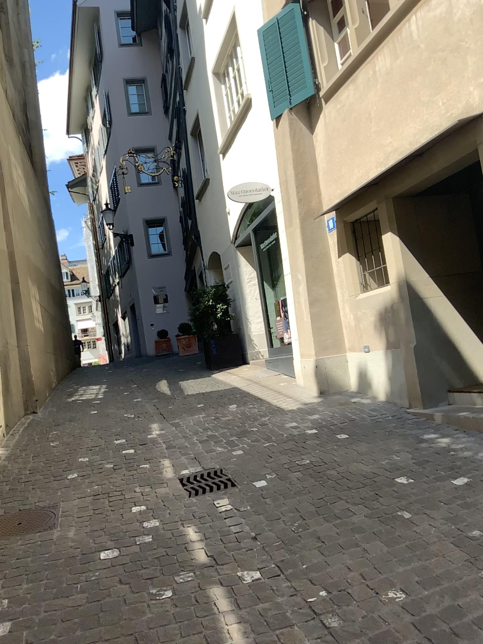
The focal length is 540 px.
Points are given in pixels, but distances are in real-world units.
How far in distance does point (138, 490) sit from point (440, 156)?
3651 mm

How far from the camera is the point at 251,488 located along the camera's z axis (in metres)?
3.82

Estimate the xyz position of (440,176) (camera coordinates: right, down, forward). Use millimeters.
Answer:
(1762, -1283, 4781)

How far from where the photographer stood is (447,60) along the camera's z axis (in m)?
4.36

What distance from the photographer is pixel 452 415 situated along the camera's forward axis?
484 centimetres

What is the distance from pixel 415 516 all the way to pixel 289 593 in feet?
3.19

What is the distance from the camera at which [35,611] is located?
2.49m

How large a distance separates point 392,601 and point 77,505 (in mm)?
2314

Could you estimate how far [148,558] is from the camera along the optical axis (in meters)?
2.90

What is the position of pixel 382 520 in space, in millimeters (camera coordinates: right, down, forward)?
(798, 1144, 3061)

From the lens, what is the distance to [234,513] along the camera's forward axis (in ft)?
11.3

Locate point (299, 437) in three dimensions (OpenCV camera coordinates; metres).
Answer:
(0.51, 1.06, 4.83)

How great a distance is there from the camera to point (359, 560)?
2.68 metres

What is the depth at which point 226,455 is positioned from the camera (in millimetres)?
4621

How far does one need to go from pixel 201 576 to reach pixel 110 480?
5.84 feet

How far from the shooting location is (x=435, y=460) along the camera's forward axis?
3.85 metres
